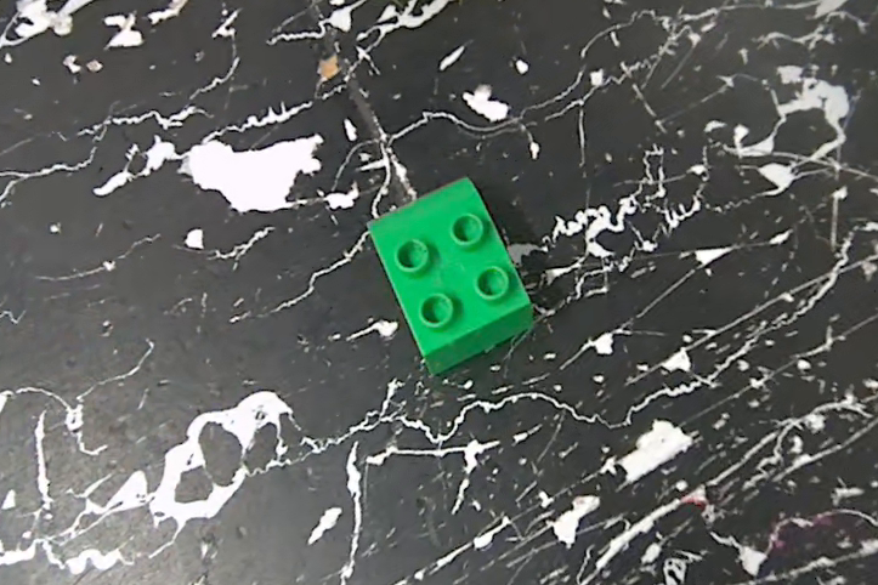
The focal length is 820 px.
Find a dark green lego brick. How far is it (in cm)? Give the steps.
Pixel: (451, 270)
Edges: (417, 202), (486, 349)
Apparent span = sqrt((486 - 417)^2 + (349 - 202)^2) = 162 px
Real span ≈ 4.1 cm
Distance from the camera = focal length * real span / apparent span = 820 * 4.1 / 162 = 20.8 cm
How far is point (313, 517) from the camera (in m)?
0.217
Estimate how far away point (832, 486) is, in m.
0.219
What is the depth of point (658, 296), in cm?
23.5
